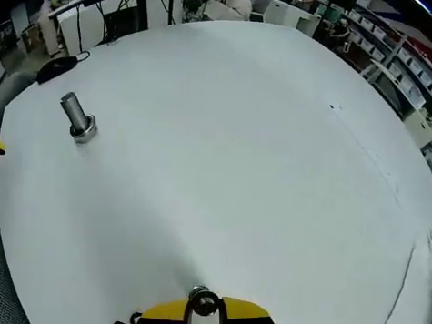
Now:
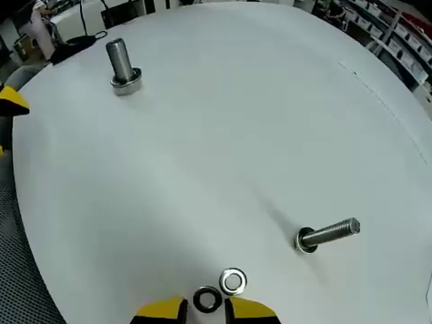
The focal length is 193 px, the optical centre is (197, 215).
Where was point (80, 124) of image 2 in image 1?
[45, 166]
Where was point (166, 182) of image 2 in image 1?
[98, 236]
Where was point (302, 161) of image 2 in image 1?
[222, 222]
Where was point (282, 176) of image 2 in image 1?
[196, 238]
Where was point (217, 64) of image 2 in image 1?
[170, 107]
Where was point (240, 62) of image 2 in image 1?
[194, 104]
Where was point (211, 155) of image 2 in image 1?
[135, 215]
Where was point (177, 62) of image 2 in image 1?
[133, 104]
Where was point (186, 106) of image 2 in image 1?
[126, 160]
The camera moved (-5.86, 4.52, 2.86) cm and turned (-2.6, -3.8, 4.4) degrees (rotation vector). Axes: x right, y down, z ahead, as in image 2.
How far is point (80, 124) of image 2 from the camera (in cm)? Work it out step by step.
Match in image 1: (45, 166)
Lens distortion: too large to triangulate
Estimated depth ≈ 16.9 cm
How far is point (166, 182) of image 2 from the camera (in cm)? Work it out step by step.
Match in image 1: (98, 236)
Lens distortion: too large to triangulate
Estimated depth ≈ 14.7 cm
